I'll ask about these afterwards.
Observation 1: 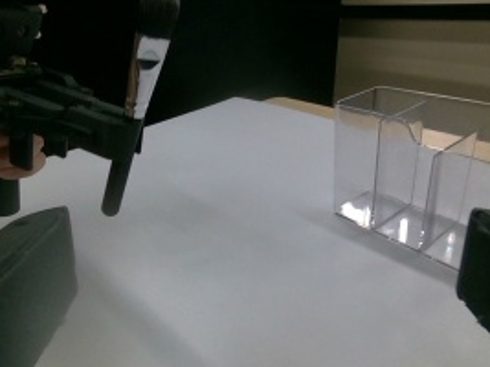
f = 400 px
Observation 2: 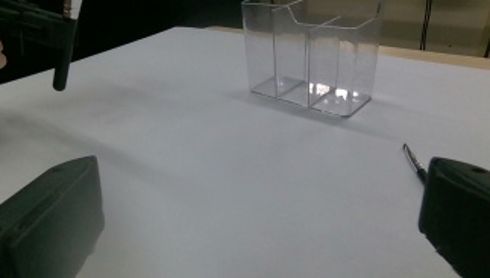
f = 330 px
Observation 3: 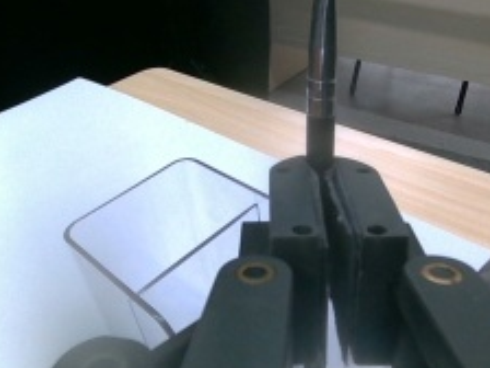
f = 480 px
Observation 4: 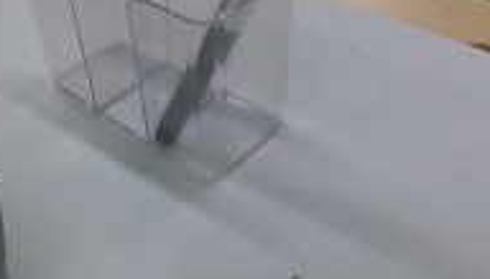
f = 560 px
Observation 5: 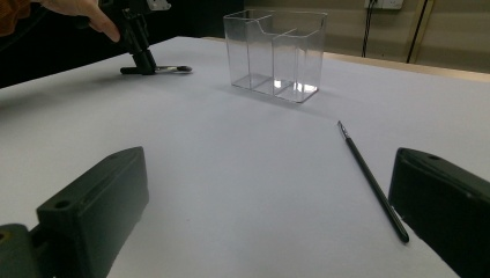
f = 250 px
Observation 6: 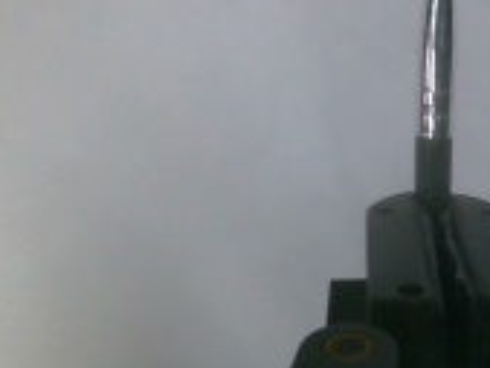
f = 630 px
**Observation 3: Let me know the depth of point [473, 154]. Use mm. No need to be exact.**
Somewhere near 1502 mm.

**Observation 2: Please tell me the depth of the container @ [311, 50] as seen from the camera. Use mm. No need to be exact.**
Somewhere near 309 mm.

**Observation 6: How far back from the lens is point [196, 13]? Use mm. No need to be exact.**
It's about 169 mm away.

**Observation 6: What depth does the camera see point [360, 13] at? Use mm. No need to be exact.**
That's 156 mm.

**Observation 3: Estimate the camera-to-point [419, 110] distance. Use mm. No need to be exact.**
It's about 1763 mm away.

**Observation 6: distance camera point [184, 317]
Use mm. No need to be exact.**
164 mm from the camera.

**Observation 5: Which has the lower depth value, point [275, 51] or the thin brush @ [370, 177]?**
The thin brush @ [370, 177], by the look of it.

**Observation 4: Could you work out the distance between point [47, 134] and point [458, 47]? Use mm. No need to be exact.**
~244 mm

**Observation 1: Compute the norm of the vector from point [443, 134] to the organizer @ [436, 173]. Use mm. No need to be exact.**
About 60 mm apart.

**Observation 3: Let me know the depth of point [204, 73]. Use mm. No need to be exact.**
Depth: 1476 mm.

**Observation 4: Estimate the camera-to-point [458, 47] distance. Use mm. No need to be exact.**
Around 342 mm.

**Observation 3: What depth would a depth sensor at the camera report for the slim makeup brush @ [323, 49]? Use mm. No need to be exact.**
83 mm or so.

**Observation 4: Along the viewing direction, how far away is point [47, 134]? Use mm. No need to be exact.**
Roughly 287 mm.

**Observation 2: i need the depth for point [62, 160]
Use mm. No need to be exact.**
That's 306 mm.

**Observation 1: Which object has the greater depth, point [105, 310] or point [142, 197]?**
Point [142, 197] is the farther one.

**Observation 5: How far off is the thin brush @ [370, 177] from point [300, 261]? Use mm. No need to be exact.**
About 96 mm, straight-line.

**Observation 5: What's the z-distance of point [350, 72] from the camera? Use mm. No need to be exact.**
About 404 mm.

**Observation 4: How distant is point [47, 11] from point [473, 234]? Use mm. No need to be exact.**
I get 223 mm.

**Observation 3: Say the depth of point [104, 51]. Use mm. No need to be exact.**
Roughly 1327 mm from the viewpoint.

